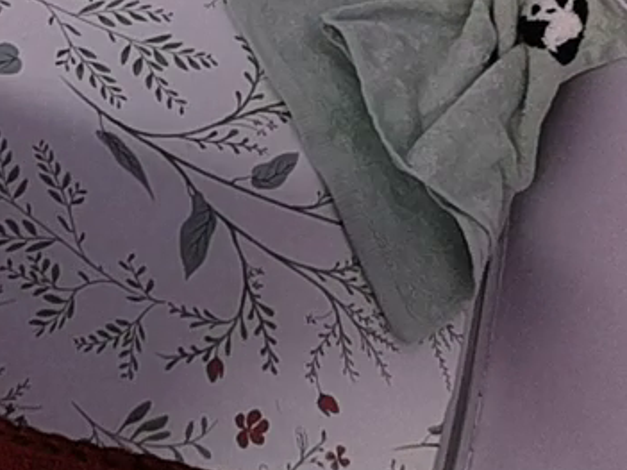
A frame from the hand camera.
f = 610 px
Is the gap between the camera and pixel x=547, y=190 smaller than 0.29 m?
no

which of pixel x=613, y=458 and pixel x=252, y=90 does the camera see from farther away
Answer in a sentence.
For pixel x=613, y=458 versus pixel x=252, y=90, the deeper object is pixel x=252, y=90.

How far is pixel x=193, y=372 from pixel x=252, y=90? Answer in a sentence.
distance from pixel x=193, y=372 to pixel x=252, y=90 is roughly 0.146 m

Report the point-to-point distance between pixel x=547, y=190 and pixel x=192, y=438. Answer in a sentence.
The distance from pixel x=547, y=190 to pixel x=192, y=438 is 0.269 m.

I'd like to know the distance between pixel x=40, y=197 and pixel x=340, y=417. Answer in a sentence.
The distance separating pixel x=40, y=197 and pixel x=340, y=417 is roughly 0.170 m.

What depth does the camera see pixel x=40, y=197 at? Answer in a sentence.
Pixel x=40, y=197 sits 0.247 m from the camera.

